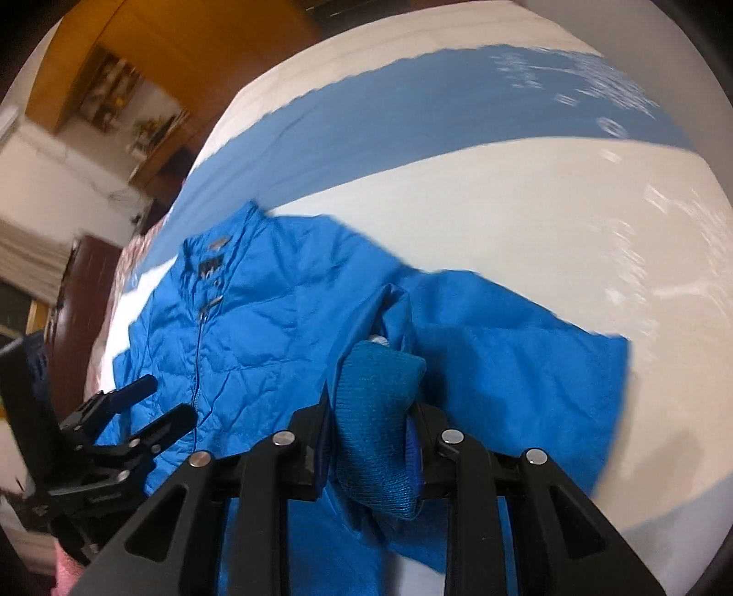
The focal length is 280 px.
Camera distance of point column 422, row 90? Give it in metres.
About 0.288 metres

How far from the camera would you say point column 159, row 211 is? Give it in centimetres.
About 194.8 centimetres

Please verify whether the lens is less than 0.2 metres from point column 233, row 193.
Nope

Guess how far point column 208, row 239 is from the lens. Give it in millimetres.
About 347 millimetres

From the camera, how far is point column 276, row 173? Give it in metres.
About 0.346 metres

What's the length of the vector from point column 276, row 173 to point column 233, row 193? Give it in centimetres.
About 9.3 centimetres

